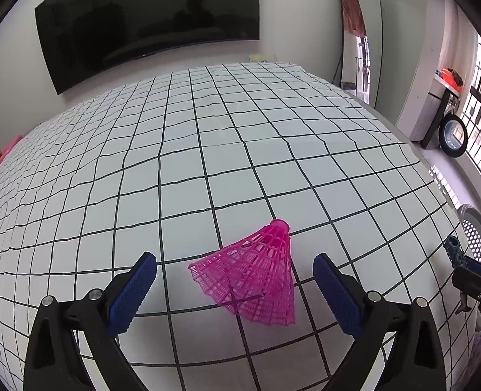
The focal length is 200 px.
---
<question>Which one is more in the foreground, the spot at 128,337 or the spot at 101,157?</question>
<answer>The spot at 128,337.</answer>
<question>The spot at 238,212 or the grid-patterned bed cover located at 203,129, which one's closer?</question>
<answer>The spot at 238,212.</answer>
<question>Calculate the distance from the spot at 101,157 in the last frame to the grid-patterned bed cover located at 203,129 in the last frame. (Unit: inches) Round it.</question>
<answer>About 6 inches.</answer>
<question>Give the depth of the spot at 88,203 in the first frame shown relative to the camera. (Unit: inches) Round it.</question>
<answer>About 7 inches.</answer>
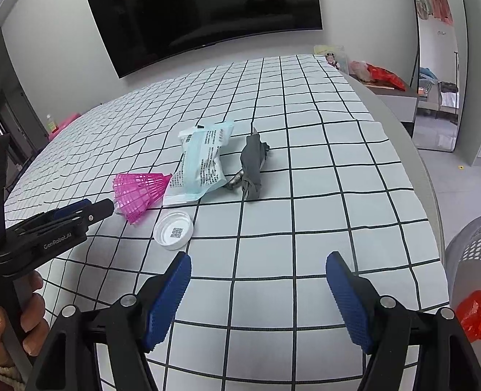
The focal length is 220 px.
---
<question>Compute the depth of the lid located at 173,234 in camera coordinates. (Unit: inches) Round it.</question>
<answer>About 8 inches.</answer>
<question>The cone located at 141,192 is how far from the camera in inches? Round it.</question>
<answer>About 9 inches.</answer>
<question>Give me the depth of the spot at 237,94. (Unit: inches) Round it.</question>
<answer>About 15 inches.</answer>
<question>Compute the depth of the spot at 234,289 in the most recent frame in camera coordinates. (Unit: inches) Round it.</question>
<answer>About 6 inches.</answer>
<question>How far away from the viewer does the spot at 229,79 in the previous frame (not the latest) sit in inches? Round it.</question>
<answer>About 14 inches.</answer>
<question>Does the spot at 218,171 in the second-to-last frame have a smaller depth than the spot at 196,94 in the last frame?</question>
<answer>Yes.</answer>
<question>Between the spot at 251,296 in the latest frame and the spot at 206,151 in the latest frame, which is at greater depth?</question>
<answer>The spot at 206,151 in the latest frame.</answer>
